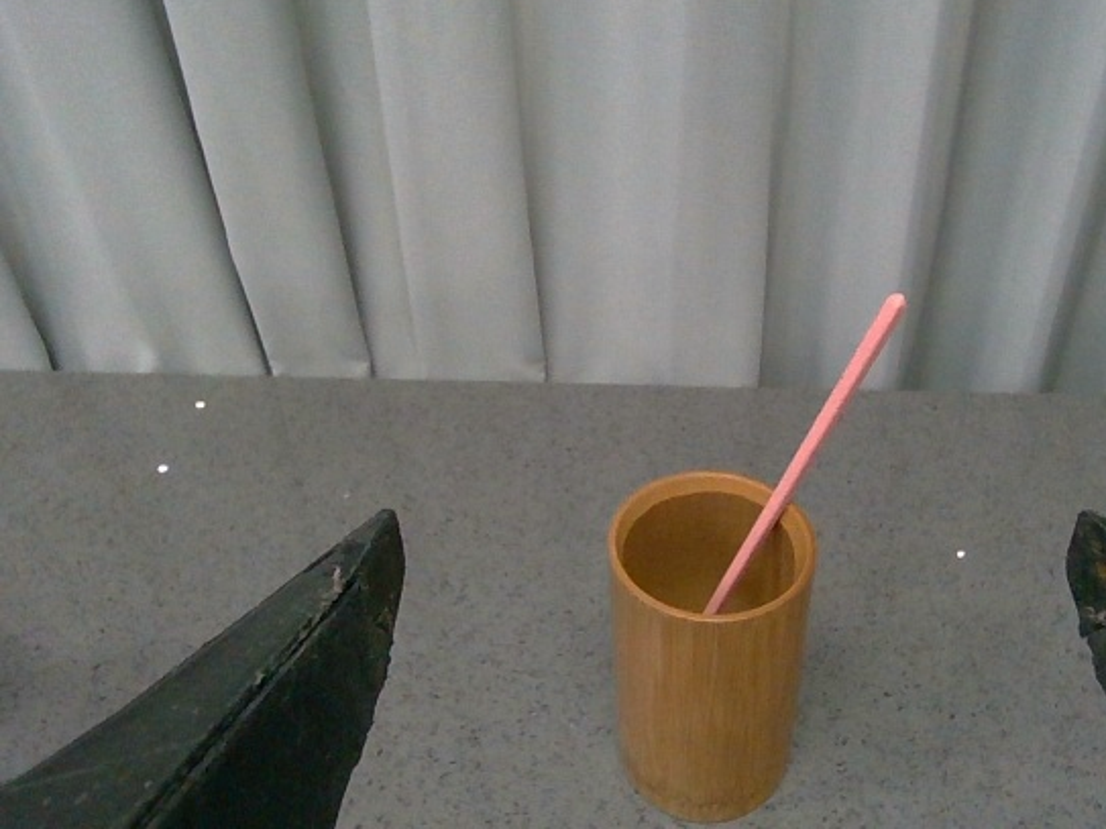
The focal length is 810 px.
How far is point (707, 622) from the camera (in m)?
0.28
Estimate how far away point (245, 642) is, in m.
0.07
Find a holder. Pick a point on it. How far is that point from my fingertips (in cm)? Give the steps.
Where the fingertips would meet: pixel (716, 532), depth ≈ 10.0 cm
Holder: pixel (711, 652), depth ≈ 29.1 cm
Forward = object depth - fingertip depth = 29.1 - 10.0 = 19.1 cm
Right of the fingertips ≈ 1.3 cm
Down from the fingertips ≈ 8.6 cm
Straight-line distance = √(forward² + right² + down²) = √(19.1² + 1.3² + 8.6²) = 21.0 cm
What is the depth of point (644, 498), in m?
0.34
